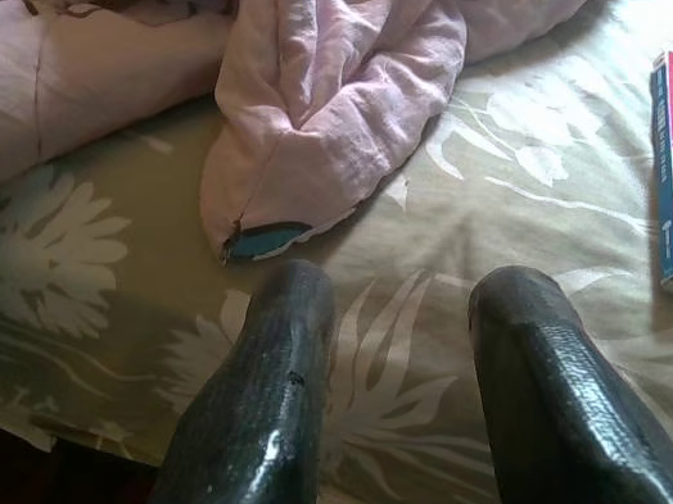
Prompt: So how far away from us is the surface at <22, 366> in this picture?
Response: 311mm.

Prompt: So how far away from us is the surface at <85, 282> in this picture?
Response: 245mm.

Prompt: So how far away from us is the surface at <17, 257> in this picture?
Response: 248mm.

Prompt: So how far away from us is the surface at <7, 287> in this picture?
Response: 261mm.

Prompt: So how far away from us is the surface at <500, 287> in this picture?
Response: 91mm.

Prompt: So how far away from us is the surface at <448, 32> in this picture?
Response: 279mm.

